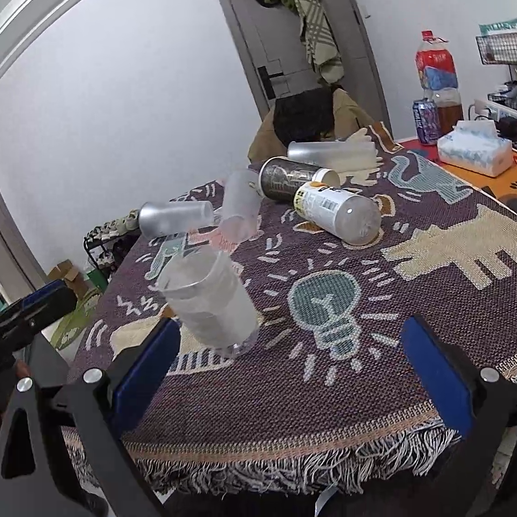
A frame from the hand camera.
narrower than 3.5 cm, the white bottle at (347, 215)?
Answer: no
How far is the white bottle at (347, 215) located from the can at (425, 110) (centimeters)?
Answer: about 44.1 cm
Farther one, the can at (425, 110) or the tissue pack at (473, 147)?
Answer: the can
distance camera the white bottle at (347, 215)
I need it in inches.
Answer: about 13.4 in
